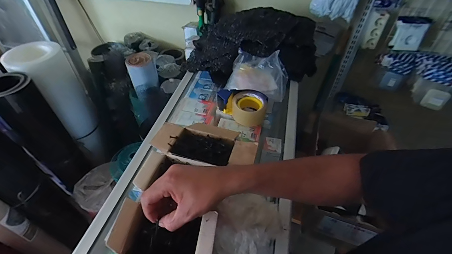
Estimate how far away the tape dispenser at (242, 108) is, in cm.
69.2
